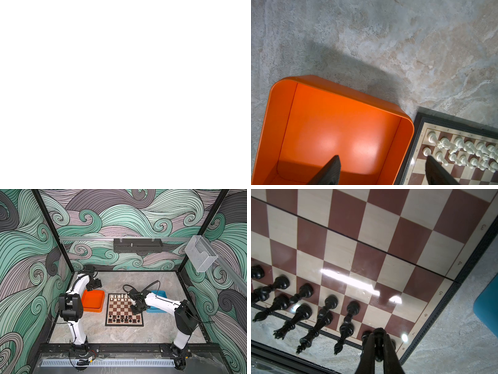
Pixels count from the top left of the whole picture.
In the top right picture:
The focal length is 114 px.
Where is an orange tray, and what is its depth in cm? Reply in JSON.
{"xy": [328, 123], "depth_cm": 19.6}
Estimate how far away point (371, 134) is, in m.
0.21
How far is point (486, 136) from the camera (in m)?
0.25
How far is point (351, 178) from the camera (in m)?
0.22
